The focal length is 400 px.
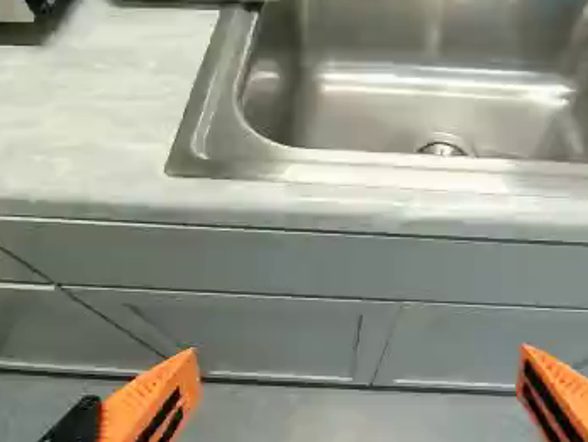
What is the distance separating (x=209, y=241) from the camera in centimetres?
41.7

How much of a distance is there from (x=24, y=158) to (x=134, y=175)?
108 millimetres

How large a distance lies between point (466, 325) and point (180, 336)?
0.490 meters

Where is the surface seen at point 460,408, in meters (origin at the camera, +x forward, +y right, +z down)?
(0.993, 0.442, 0.506)

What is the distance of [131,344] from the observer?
31.46 inches

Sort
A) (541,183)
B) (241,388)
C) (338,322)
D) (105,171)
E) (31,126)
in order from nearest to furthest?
(541,183), (105,171), (31,126), (338,322), (241,388)

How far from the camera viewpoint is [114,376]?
1.104 metres

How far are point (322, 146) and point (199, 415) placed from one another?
79.4 cm

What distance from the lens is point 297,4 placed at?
0.617 m

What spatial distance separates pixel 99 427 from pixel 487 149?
0.677m

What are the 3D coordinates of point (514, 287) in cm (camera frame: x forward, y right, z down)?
(43.8, 25.7, 7.7)

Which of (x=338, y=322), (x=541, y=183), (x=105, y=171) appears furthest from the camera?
(x=338, y=322)

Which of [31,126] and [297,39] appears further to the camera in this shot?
[297,39]

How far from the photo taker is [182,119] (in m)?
0.425

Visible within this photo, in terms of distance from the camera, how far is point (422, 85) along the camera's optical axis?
71.9 centimetres

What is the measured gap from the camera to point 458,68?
70.7 cm

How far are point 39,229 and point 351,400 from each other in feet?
2.831

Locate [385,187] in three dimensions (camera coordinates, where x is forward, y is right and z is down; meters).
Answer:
(0.361, 0.082, -0.030)

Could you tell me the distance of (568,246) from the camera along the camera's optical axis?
35.2cm

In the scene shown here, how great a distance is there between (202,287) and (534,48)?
0.650 meters

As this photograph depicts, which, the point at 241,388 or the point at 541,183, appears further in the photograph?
the point at 241,388

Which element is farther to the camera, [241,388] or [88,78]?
[241,388]

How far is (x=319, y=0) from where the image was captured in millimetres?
660
